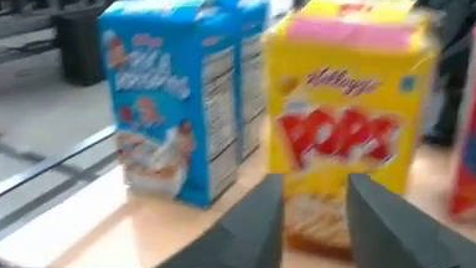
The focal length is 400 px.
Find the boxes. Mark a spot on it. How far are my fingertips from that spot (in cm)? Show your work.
Where the fingertips would meet: at (321, 192), depth ≈ 11.0 cm
Boxes: at (350, 107), depth ≈ 19.2 cm
Forward = object depth − fingertip depth = 19.2 − 11.0 = 8.2 cm
Right of the fingertips ≈ 2.1 cm
Down from the fingertips ≈ -2.6 cm
Distance = √(forward² + right² + down²) = √(8.2² + 2.1² + (-2.6)²) = 8.9 cm
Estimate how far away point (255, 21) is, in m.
0.289
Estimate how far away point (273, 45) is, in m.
0.192
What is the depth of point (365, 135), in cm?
19.4
